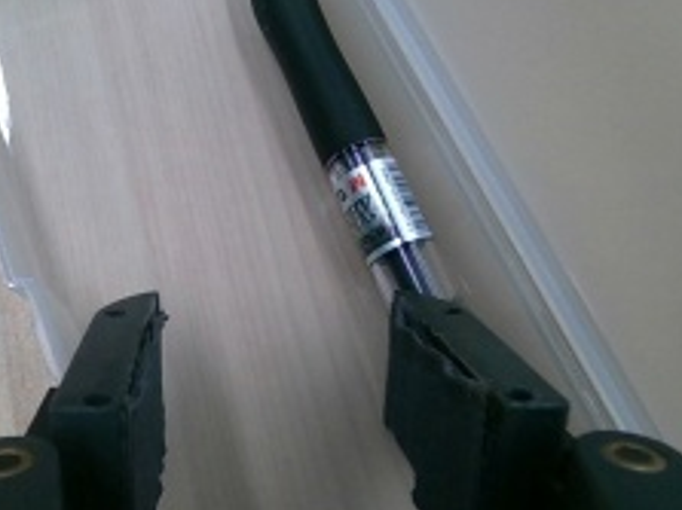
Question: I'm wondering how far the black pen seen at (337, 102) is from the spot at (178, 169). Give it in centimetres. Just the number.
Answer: 3.1

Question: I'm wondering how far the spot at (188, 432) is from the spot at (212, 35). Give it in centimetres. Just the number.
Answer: 7.8

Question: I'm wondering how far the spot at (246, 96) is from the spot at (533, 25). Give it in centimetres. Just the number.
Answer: 6.0

